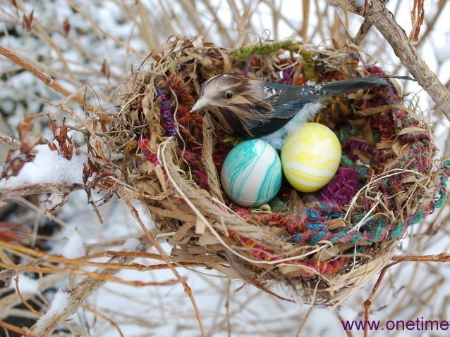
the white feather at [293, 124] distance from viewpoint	43.7 cm.
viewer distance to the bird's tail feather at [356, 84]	40.6 cm.
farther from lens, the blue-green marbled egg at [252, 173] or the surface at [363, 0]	The blue-green marbled egg at [252, 173].
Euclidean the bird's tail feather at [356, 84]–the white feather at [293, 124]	5.6 cm.
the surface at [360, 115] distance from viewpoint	43.9 cm.
